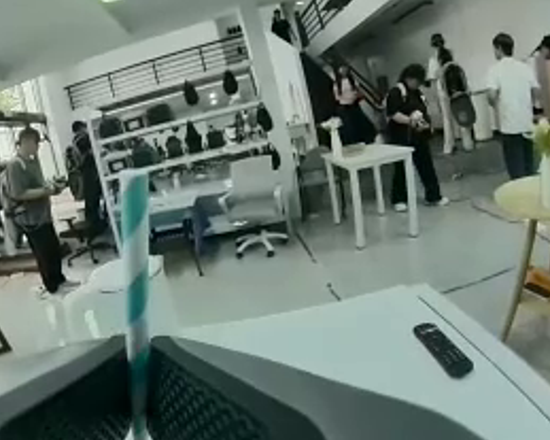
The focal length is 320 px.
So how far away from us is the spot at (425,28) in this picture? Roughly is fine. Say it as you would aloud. Four hundred ninety-three centimetres
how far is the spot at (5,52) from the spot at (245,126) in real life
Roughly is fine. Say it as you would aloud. Three hundred fifteen centimetres
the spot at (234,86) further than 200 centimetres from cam Yes
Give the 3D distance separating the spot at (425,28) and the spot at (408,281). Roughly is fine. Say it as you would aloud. Four hundred sixty centimetres
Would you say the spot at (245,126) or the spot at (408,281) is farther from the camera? The spot at (245,126)
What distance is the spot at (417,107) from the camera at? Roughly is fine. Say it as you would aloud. Three hundred thirty-nine centimetres
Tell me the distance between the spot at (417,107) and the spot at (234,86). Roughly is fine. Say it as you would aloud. One hundred ninety-three centimetres
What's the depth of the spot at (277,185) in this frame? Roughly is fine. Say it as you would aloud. Three hundred thirteen centimetres
